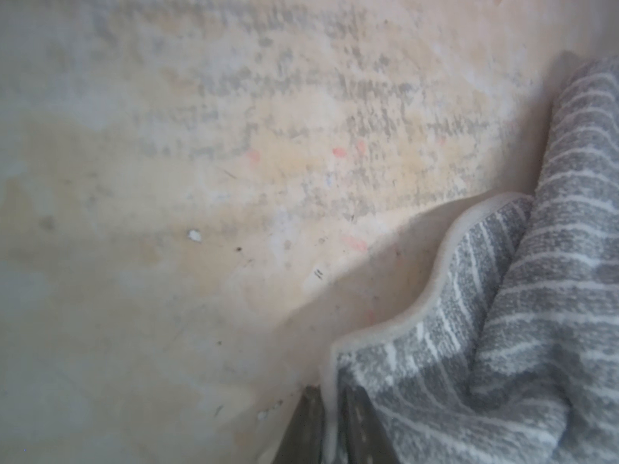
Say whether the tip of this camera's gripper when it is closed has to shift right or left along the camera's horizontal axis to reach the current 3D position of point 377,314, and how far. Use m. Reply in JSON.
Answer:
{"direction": "right", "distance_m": 0.024}

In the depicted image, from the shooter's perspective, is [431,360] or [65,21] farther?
[431,360]

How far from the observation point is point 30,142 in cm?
7.3

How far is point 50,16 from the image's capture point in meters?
0.075

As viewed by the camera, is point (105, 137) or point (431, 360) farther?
point (431, 360)

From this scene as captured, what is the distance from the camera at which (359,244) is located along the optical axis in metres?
0.105

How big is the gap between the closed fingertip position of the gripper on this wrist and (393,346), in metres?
0.030

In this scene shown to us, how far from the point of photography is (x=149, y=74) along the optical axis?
8.3 centimetres

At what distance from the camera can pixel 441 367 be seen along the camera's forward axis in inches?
4.16

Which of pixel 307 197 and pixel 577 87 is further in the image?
pixel 577 87

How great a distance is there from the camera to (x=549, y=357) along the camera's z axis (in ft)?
0.314

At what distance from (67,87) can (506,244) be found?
0.177 meters

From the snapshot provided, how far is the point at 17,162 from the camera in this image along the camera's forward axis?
72mm

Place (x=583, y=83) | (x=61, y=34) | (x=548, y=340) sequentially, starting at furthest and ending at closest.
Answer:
1. (x=583, y=83)
2. (x=548, y=340)
3. (x=61, y=34)

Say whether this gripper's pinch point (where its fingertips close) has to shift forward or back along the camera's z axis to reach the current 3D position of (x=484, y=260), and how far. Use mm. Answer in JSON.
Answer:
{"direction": "forward", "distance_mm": 26}

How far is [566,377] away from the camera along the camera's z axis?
0.090 m

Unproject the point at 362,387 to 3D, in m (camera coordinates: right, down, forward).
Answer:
(0.018, 0.050, 0.087)

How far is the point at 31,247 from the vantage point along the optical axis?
0.236 feet

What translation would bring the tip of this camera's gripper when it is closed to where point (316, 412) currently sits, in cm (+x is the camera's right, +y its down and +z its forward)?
(-0.3, -0.4, -1.9)

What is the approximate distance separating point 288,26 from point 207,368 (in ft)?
0.378

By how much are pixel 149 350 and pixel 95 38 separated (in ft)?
0.281

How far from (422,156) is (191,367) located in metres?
0.120

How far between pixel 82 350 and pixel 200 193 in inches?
2.05

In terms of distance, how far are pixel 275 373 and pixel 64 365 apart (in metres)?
0.059

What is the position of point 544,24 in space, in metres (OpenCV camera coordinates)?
(0.140, -0.116, 0.150)

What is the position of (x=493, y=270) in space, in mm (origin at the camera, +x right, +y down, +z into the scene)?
(90, 18, 121)

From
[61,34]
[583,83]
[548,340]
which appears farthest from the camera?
[583,83]
